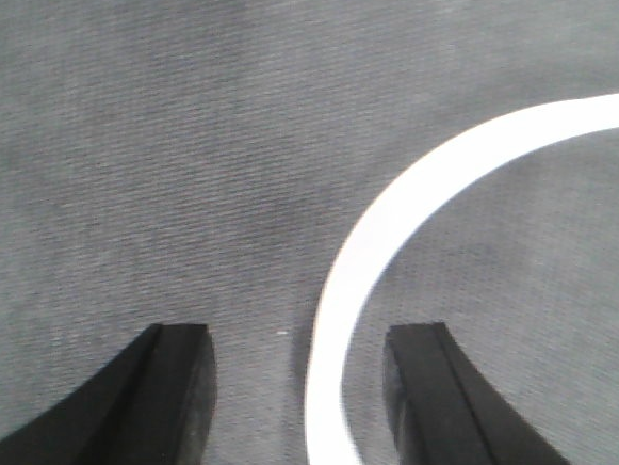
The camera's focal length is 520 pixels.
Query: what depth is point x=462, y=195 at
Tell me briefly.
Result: Looks like 14.3 centimeters.
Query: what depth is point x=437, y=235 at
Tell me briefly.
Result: Looks like 14.4 centimeters.
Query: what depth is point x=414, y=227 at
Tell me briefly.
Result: Looks like 14.2 centimeters.
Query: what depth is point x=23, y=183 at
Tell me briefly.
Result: Looks like 14.5 centimeters.
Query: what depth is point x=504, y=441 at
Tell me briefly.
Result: Looks like 7.5 centimeters.
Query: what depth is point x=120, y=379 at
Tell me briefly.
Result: Looks like 8.6 centimeters.
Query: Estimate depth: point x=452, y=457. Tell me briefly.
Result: Maybe 7.3 centimeters.
